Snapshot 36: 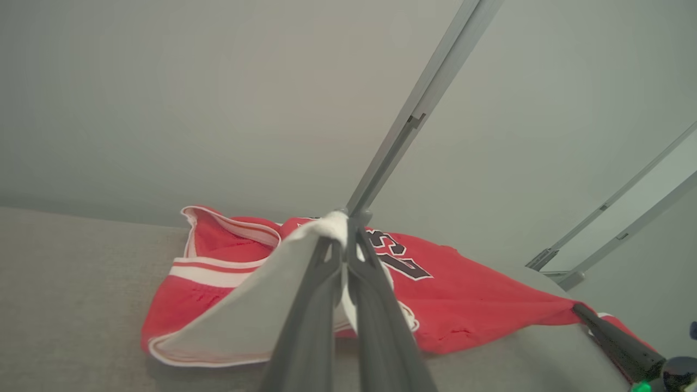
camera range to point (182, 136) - 41.8 centimeters.
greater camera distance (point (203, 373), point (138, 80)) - Point (138, 80).
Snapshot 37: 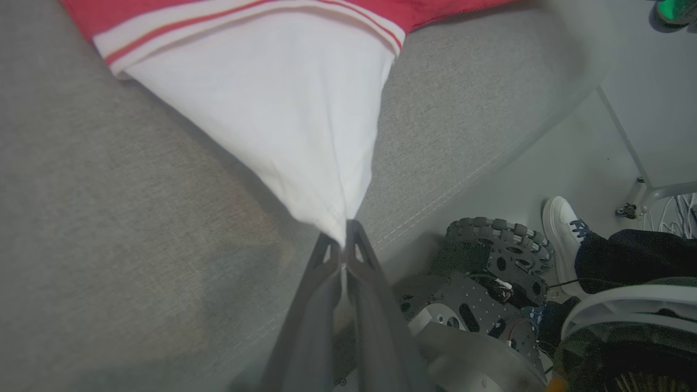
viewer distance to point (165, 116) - 11.9 centimeters.
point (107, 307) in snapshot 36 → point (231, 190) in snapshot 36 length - 34.0 centimeters.
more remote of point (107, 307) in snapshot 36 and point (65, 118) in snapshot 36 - Point (65, 118) in snapshot 36.
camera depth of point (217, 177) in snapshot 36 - 47.5 centimeters.
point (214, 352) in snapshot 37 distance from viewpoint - 12.2 centimeters.
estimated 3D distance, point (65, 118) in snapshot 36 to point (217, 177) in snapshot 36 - 21.8 centimeters.
